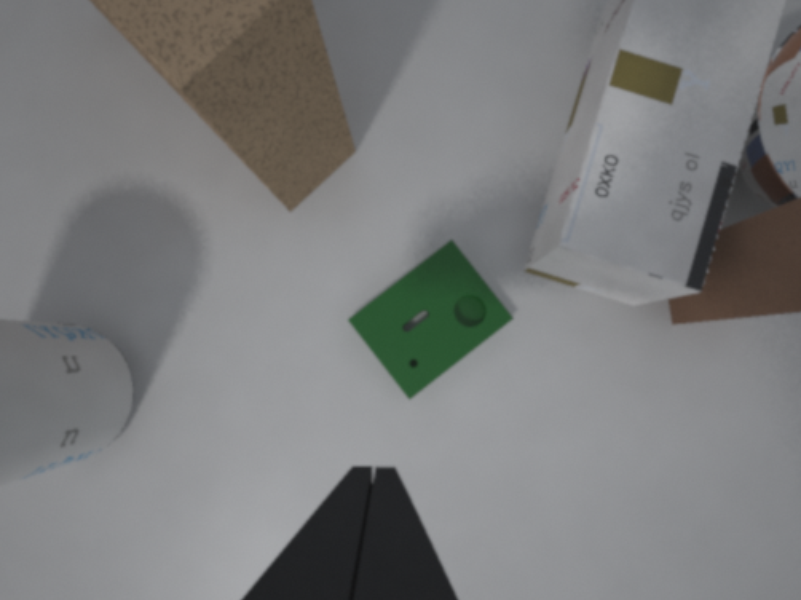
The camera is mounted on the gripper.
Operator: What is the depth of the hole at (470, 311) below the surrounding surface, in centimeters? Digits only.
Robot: 0.7
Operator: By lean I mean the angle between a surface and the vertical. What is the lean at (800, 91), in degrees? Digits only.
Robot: 37
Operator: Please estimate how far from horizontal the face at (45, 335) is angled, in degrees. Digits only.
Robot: 89
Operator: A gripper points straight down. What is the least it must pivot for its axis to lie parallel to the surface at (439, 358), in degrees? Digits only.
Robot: 90
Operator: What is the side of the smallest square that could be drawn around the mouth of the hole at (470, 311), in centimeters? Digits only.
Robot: 1.7
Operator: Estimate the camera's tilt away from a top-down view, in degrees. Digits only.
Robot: 7
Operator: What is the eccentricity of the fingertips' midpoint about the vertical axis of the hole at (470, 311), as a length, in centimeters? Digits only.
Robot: 7.1
